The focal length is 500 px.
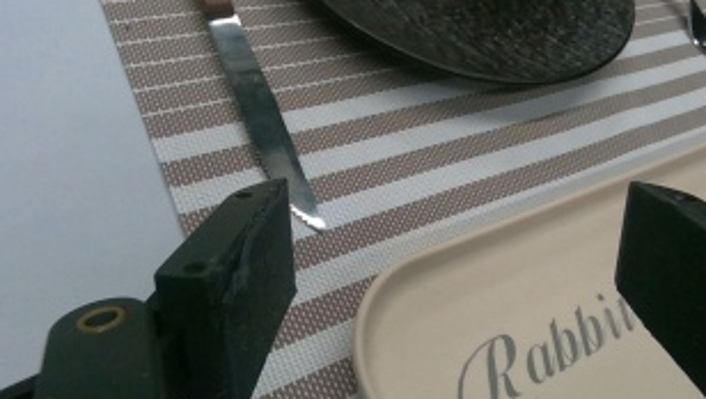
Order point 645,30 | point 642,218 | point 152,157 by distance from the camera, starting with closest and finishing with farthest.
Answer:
point 642,218
point 152,157
point 645,30

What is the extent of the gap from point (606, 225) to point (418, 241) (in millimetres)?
87

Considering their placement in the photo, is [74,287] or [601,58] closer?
[74,287]

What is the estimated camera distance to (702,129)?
0.258 m

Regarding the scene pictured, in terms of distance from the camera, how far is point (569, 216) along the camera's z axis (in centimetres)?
20.3

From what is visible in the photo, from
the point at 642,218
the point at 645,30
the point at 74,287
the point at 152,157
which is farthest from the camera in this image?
the point at 645,30

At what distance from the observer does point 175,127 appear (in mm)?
197

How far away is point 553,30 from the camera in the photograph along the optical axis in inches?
9.97

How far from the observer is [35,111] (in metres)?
0.190

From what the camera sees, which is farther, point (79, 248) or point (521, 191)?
point (521, 191)

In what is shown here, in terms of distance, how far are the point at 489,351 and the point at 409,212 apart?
61 mm

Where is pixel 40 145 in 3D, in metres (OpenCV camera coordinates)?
(-0.108, -0.019, 0.183)

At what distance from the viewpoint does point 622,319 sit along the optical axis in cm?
18.4

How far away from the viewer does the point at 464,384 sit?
161mm

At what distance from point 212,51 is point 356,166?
0.266 ft

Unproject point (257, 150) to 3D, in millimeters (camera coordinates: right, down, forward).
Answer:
(-36, -19, 196)

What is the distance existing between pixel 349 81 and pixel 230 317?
0.169 m

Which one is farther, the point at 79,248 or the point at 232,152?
the point at 232,152

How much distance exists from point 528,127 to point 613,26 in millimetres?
83

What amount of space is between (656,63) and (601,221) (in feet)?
0.460

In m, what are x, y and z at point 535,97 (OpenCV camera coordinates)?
(0.093, -0.052, 0.245)

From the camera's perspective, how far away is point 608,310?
0.185 meters

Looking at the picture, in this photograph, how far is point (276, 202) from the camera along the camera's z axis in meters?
0.095
